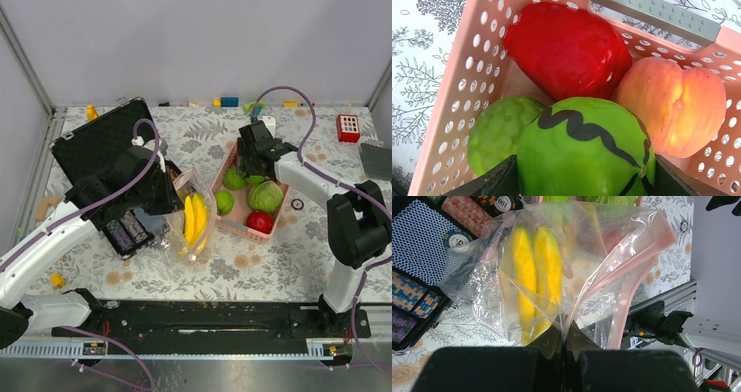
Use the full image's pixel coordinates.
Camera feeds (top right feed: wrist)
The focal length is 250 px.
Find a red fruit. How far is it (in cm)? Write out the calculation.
Pixel: (568, 47)
Edge pixels: (519, 16), (616, 87)
Size in the image = √((616 - 519)² + (87 - 16)²) = 120 px
True size ≈ 8.2 cm
Distance = focal length · true size / size in the image = 250 · 8.2 / 120 = 17.1 cm
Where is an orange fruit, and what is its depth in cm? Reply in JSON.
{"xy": [672, 104], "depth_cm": 16.0}
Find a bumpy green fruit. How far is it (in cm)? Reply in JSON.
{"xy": [493, 133], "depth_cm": 16.2}
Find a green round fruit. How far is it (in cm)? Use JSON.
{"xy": [583, 145], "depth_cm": 10.5}
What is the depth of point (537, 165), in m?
0.111
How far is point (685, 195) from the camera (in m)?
0.090
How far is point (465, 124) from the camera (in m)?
0.185
